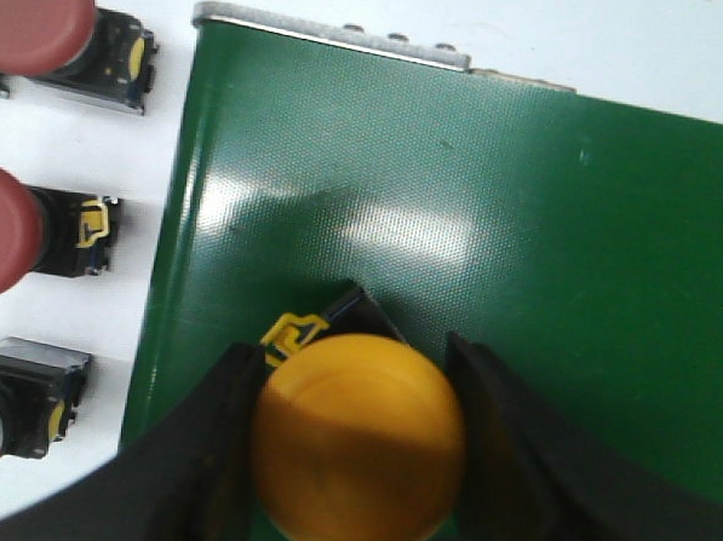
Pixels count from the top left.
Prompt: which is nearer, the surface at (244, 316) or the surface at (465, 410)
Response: the surface at (465, 410)

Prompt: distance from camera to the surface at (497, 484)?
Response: 9.3 cm

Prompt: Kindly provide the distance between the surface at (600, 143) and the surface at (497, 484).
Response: 11.7 cm

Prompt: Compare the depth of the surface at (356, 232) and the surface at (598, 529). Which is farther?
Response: the surface at (356, 232)

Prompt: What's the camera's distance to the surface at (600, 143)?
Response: 17.3 cm

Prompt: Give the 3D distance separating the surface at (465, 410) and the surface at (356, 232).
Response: 7.3 cm

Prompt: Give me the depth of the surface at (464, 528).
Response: 11.1 cm

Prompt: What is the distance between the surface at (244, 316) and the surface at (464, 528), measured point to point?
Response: 8.7 cm

